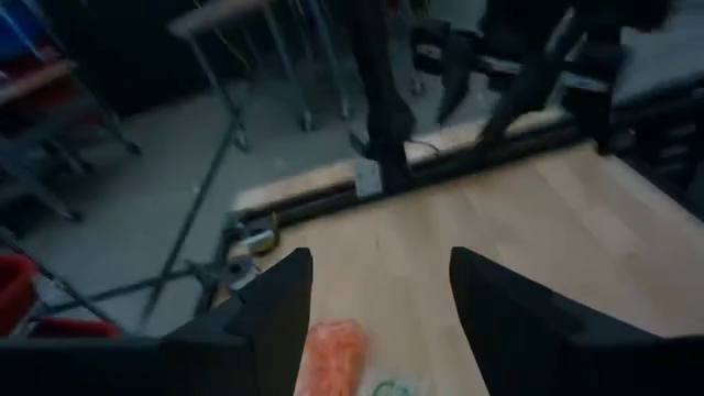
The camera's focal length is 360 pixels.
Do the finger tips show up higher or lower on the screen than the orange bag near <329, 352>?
higher
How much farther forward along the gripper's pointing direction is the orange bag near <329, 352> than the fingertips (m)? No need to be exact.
0.26 meters
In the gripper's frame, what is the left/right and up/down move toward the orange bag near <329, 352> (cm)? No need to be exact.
4 centimeters left, 27 centimeters down
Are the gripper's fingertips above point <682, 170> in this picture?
no
